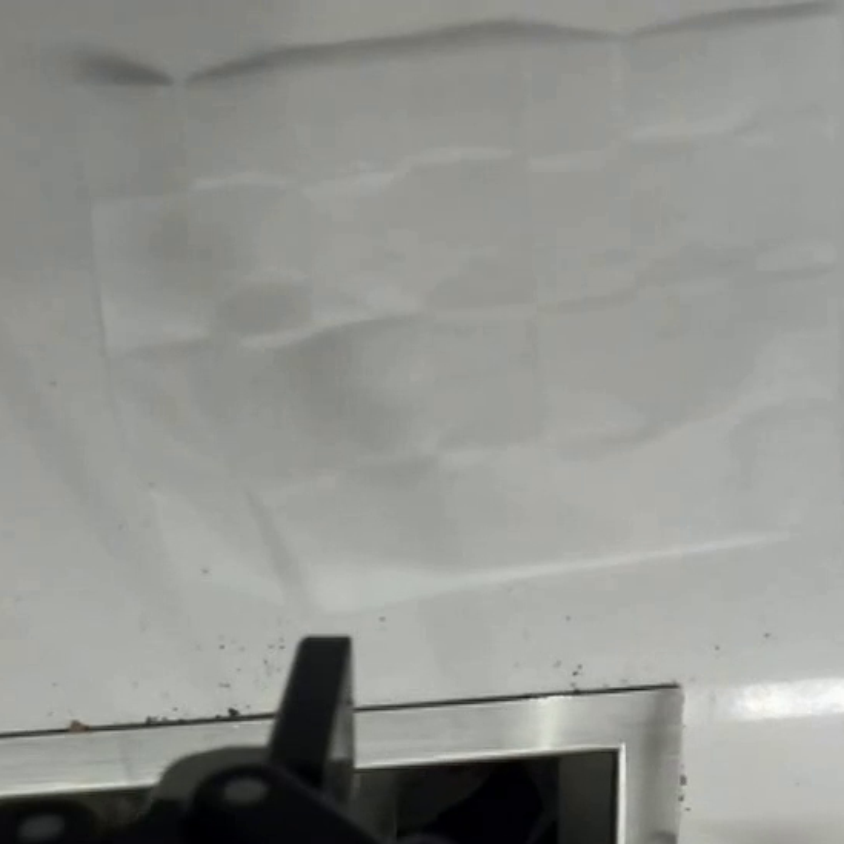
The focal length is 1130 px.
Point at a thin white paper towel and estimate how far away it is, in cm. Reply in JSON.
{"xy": [465, 235], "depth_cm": 26.6}
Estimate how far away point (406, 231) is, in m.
0.264
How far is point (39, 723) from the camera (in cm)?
29.3
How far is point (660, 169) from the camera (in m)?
0.266
